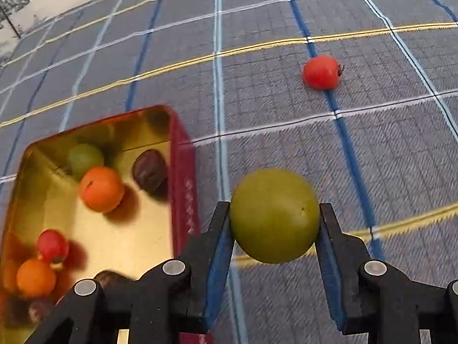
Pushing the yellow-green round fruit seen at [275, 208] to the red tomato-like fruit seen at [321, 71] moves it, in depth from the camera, farther
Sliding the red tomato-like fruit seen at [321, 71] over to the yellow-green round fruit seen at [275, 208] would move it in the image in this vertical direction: down.
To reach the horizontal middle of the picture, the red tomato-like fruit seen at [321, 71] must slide left.
